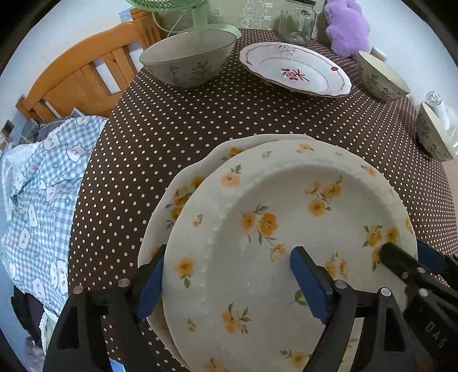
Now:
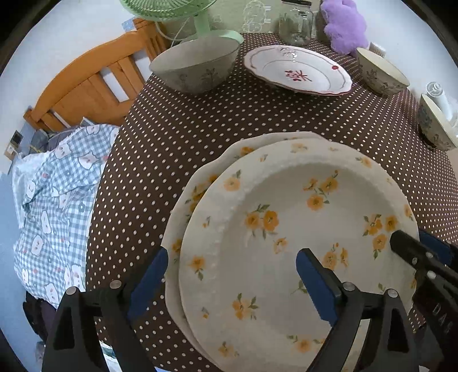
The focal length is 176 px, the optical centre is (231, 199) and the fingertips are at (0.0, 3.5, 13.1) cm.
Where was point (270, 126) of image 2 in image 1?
[263, 125]
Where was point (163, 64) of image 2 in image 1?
[154, 55]
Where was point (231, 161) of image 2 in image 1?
[218, 162]
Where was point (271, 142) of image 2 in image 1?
[262, 143]
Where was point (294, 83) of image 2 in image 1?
[291, 82]
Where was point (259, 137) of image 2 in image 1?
[250, 137]
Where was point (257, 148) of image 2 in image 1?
[248, 148]
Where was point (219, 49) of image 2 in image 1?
[214, 42]
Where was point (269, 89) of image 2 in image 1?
[263, 87]
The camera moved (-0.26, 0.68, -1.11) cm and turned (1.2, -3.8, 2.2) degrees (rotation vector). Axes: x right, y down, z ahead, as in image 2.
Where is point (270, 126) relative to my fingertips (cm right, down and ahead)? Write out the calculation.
In image 1: (263, 125)
Lens distortion: small
With the camera's turn undone = (263, 125) rotated by (-1.2, 3.8, -2.2) degrees = (272, 127)
Disparity in x = 272 - 270 = 2 px, too small to triangulate
Depth by eye ~ 18.9 cm
Right of the camera ~ 4.6 cm
Down from the camera ~ -8.6 cm
From the fingertips = (right, down, depth) - fingertips = (4.6, -8.6, 18.9) - (0.0, 3.5, 13.1) = (4.6, -12.1, 5.8) cm
Is that point where the fingertips would close? no
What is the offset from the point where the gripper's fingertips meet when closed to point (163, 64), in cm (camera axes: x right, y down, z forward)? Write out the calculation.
In image 1: (154, 55)
Lens distortion: too large to triangulate
Depth by eye ~ 18.4 cm
Right of the camera ~ -9.7 cm
Down from the camera ~ -19.4 cm
From the fingertips = (right, down, depth) - fingertips = (-9.7, -19.4, 18.4) - (0.0, 3.5, 13.1) = (-9.7, -22.9, 5.3) cm
Is that point where the fingertips would close? no
